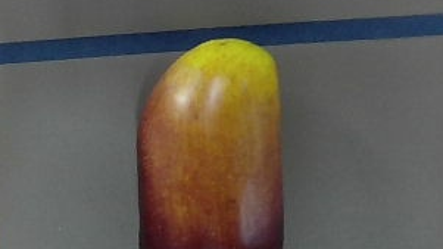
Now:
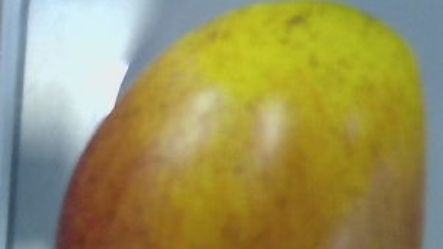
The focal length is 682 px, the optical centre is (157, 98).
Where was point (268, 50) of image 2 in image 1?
moved
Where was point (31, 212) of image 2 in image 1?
out of view
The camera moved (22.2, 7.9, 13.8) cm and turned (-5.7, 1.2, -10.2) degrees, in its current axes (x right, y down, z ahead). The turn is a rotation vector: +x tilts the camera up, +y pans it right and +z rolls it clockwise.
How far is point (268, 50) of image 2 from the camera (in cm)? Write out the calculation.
Same point in image 1: it moved, so can't triangulate
Estimated depth ≈ 9.8 cm
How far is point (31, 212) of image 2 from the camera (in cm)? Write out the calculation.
Same point in image 1: out of view, so can't triangulate
Estimated depth ≈ 16.4 cm
